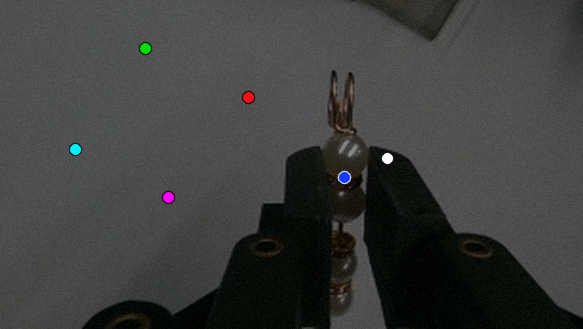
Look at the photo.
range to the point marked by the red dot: 9.8 inches
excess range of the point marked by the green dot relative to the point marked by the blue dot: 6.3 inches
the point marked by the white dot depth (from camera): 3.8 inches
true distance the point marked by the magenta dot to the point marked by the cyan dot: 2.3 inches
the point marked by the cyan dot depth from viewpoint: 8.7 inches
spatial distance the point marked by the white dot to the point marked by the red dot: 6.5 inches
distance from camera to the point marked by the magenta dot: 8.4 inches
